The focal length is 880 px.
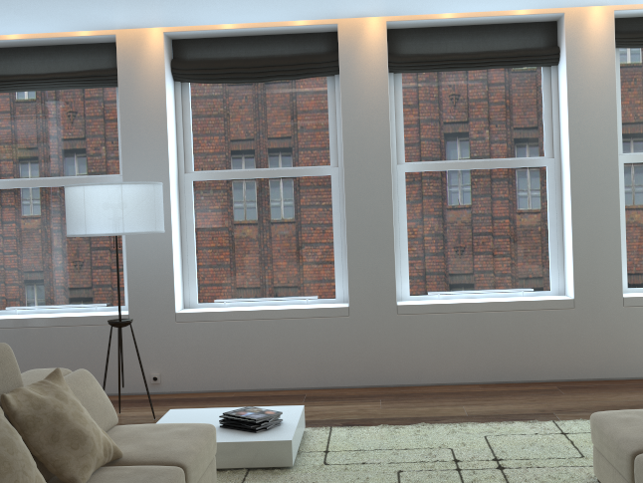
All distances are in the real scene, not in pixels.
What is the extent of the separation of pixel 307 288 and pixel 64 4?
302 cm

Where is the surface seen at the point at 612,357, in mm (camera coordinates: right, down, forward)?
(2379, 943, 7178)

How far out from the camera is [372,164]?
23.8 feet

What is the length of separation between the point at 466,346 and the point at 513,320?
44 cm

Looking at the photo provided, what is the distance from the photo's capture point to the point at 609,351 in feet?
23.6

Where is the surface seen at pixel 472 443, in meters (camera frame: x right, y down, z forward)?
(0.92, 1.23, 5.37)

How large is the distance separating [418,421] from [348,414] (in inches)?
21.9

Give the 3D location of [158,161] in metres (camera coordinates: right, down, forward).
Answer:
(-1.35, -0.66, 7.34)

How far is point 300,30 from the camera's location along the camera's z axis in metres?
7.41

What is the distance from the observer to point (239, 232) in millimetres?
7662

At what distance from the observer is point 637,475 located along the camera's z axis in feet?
12.2

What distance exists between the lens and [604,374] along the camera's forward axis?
283 inches

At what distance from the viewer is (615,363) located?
283 inches

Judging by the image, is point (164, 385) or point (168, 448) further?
point (164, 385)

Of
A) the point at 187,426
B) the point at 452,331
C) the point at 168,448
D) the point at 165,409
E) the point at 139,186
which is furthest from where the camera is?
the point at 452,331

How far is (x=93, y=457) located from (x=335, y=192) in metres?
4.24

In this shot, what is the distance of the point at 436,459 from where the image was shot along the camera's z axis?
5.06 m

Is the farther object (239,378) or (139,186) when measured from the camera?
(239,378)

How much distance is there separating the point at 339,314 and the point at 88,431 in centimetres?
373

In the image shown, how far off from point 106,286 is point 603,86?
14.9 ft

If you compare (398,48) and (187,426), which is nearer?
(187,426)

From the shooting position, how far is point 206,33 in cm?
739

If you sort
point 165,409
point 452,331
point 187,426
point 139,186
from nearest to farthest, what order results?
1. point 187,426
2. point 139,186
3. point 165,409
4. point 452,331
